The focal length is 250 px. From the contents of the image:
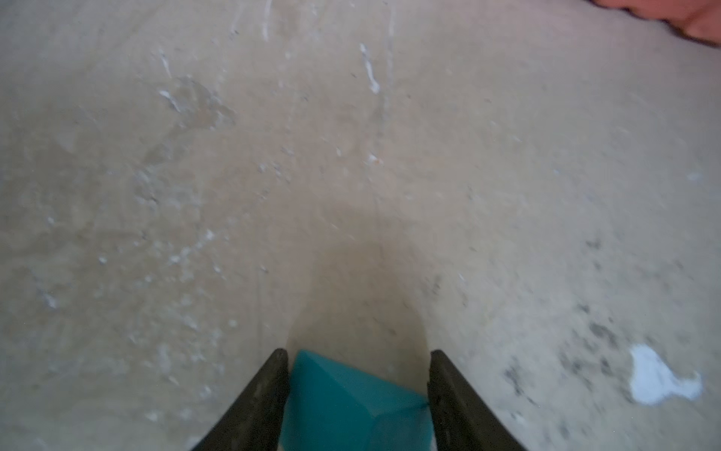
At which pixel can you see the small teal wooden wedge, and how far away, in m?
(343, 402), 0.079 m

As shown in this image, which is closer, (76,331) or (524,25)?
(76,331)

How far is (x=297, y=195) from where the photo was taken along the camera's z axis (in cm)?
11.0

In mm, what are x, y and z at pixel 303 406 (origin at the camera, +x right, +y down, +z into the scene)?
(-19, 60, 88)

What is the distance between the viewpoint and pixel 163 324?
0.327 ft

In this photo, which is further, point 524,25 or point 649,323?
point 524,25

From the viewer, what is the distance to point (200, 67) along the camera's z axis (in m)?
0.119

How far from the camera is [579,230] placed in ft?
0.370

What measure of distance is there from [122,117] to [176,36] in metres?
0.044

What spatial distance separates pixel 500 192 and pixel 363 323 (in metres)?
0.081

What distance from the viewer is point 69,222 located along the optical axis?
104 mm

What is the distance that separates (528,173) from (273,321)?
0.419ft

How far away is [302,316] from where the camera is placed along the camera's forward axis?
102 mm

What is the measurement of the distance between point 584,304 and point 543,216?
3.8 cm

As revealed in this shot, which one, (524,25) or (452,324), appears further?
(524,25)

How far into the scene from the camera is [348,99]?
11.9 cm

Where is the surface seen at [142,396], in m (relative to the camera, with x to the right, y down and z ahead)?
(-0.082, 0.061, 0.095)

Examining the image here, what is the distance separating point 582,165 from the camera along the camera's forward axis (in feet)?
0.388
